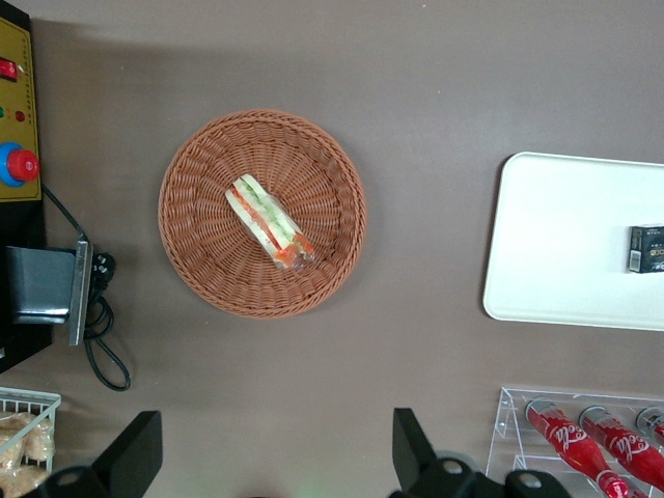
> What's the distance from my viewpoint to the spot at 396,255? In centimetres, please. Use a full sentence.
The depth of the spot at 396,255 is 63.5 cm.
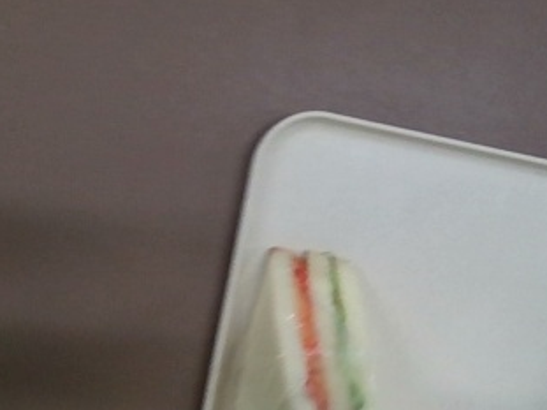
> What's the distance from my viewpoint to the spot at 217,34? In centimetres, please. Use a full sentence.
The depth of the spot at 217,34 is 36.2 cm.
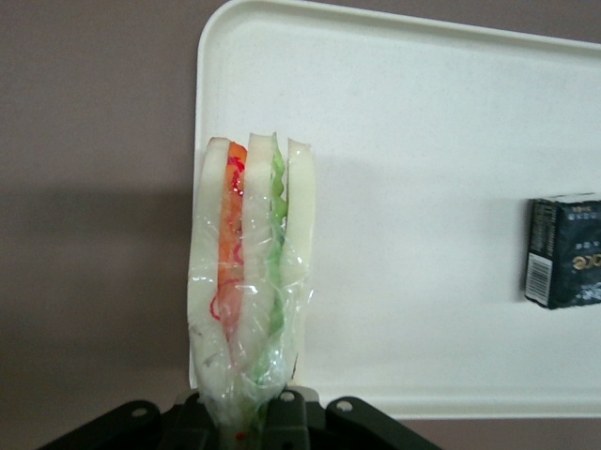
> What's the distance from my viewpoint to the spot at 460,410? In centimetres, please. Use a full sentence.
The depth of the spot at 460,410 is 27.8 cm.
